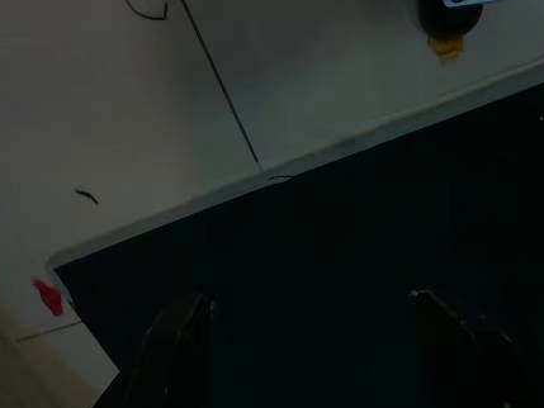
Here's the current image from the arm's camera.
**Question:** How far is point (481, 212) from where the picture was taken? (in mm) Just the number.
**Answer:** 609

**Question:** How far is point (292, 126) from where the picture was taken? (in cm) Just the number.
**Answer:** 61.7

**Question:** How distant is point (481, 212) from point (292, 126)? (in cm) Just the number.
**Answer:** 24.6

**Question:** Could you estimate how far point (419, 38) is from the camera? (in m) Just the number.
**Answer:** 0.577

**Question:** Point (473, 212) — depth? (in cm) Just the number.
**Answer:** 61.0

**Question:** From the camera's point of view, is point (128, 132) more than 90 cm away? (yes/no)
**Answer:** No

